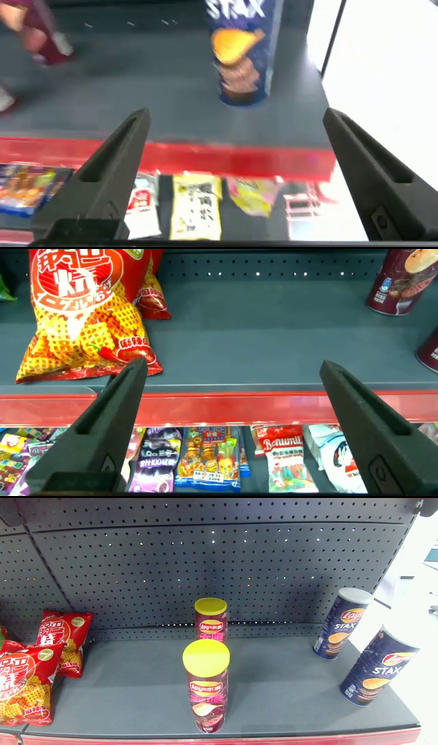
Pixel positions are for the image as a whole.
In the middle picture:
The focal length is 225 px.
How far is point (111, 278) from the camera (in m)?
0.219
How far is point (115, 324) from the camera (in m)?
0.212
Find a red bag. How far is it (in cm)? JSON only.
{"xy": [81, 311], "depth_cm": 20.3}
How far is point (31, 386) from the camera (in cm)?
21.9
